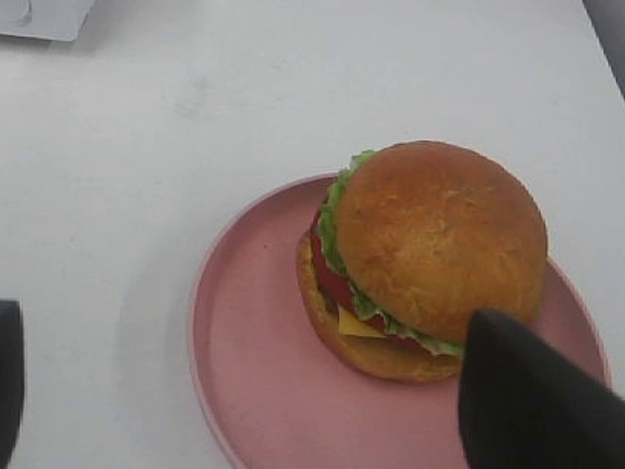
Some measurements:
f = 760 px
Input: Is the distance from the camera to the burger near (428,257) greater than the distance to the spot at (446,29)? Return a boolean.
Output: false
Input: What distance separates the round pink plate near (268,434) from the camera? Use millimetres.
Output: approx. 361 millimetres
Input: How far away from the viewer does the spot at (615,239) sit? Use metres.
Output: approx. 0.472 metres
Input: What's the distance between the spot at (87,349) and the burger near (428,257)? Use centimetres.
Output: approx. 17.5 centimetres
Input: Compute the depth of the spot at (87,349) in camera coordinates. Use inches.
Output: approx. 15.0 inches
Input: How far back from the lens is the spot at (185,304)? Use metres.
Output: approx. 0.403 metres
